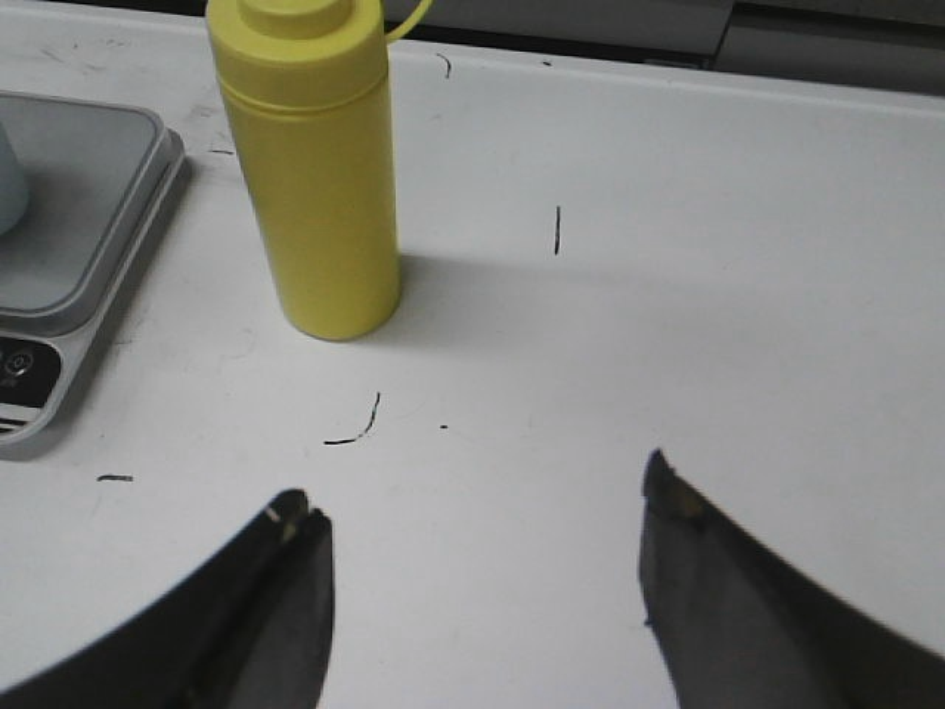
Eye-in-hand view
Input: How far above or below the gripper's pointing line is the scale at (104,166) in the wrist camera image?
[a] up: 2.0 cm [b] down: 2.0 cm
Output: [a] up: 2.0 cm
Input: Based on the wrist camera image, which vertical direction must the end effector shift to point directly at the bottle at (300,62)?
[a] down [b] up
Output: [b] up
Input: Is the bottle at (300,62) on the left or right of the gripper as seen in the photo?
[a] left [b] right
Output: [a] left
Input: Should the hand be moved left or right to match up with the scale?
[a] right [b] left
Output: [b] left
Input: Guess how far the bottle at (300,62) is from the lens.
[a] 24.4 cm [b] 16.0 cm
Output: [a] 24.4 cm
